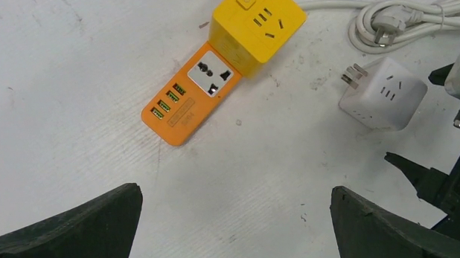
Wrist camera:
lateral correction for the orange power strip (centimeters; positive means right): -5
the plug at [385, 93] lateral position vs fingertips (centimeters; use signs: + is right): +14
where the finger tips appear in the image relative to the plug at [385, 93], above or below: below
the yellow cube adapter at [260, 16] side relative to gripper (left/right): right
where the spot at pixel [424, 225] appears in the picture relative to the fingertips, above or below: below
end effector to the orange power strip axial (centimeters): 15
